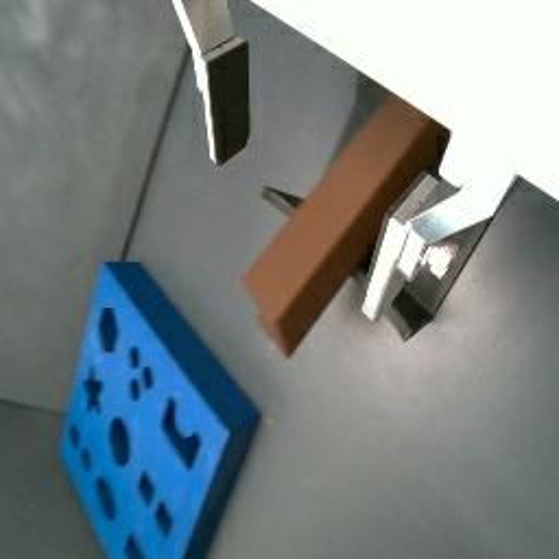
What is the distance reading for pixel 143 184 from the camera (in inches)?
16.58

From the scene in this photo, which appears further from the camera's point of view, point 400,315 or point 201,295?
point 201,295

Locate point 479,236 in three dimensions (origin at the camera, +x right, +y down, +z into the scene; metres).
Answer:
(0.138, -0.022, 0.227)

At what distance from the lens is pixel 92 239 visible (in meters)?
0.436

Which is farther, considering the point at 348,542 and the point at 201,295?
the point at 201,295

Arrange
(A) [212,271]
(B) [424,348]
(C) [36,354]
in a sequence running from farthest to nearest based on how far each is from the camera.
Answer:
(C) [36,354] > (A) [212,271] > (B) [424,348]

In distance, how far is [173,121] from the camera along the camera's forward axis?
0.400 meters

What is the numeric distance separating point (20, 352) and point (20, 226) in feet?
0.489

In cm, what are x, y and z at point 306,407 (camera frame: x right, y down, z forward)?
(3.0, 8.5, 30.9)

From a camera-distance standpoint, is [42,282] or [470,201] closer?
[470,201]

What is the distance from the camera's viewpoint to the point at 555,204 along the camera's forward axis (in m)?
0.208

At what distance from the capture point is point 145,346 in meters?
0.357

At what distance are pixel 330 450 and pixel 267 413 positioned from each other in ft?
0.223

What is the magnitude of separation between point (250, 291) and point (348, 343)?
0.450ft

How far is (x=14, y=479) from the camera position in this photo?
17.87 inches

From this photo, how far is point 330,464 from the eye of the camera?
296mm

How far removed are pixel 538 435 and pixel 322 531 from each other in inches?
7.02

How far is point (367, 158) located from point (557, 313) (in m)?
0.141

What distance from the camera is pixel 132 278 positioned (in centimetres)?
40.5

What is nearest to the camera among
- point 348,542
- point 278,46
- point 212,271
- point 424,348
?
point 424,348

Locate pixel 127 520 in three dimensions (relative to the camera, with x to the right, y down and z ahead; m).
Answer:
(-0.164, 0.202, 0.382)

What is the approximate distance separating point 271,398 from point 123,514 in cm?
21.3

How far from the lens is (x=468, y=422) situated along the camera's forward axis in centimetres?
23.7
